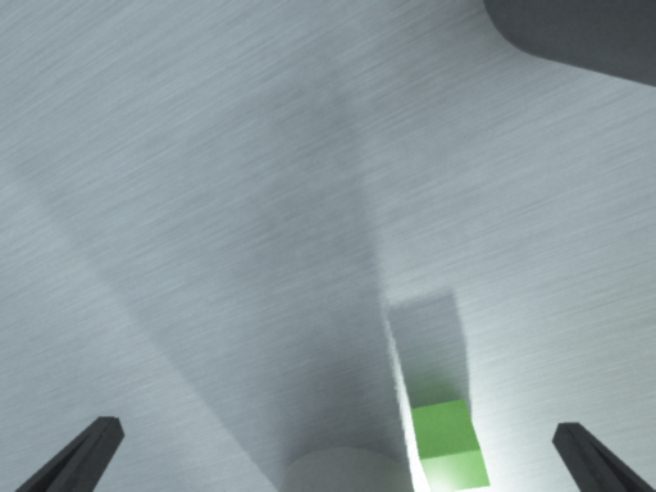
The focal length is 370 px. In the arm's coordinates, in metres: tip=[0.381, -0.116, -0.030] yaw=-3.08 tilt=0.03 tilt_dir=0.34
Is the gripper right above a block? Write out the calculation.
Block: at (449, 447)
Where the gripper would land: (339, 326)
Error right in the image: about 0.039 m
Error up in the image: about -0.036 m
Image right, in the arm's axes = (cos(yaw), sin(yaw)) = (cos(-3.08), sin(-3.08)) = (-0.998, -0.062)
Image up, in the arm's axes = (-sin(yaw), cos(yaw)) = (0.062, -0.998)
Move = error right * image right + error up * image up = 0.039 * (-0.998, -0.062) + (-0.036) * (0.062, -0.998) = (-0.041, 0.034) m
New position = tip + move = (0.381, -0.116) + (-0.041, 0.034) = (0.340, -0.082) m
Distance to move = sqrt((-0.041)^2 + 0.034^2) = 0.053 m
Lined up (within 0.02 m)? 0.053 >= 0.02, so no
